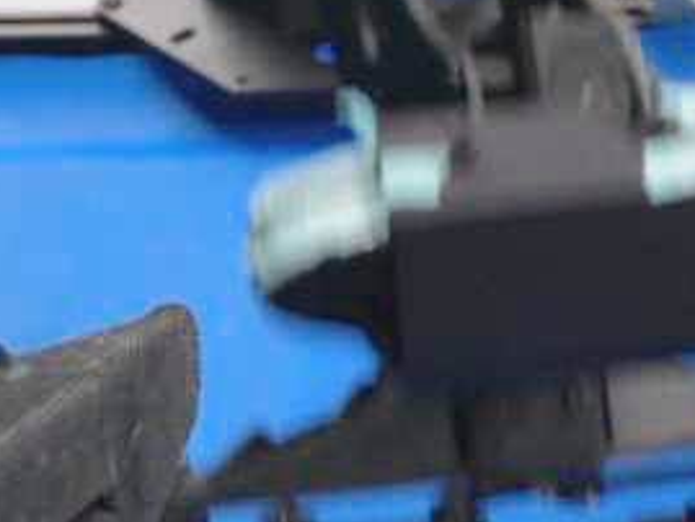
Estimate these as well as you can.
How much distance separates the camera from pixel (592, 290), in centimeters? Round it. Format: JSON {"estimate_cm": 24}
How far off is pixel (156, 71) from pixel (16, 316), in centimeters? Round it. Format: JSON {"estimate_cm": 13}
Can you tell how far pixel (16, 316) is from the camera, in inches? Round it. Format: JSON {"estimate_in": 22}
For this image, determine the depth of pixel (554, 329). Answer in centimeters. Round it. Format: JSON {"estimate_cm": 24}
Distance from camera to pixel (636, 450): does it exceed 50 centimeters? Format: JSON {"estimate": false}
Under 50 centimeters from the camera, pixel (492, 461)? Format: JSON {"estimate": true}
